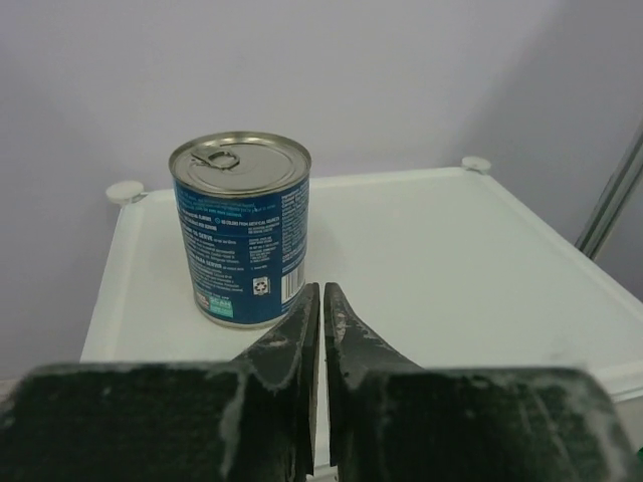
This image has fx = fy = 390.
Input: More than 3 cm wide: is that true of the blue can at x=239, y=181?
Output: yes
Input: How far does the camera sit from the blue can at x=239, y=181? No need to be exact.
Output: approx. 23 cm
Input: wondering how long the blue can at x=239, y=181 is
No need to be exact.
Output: approx. 14 cm
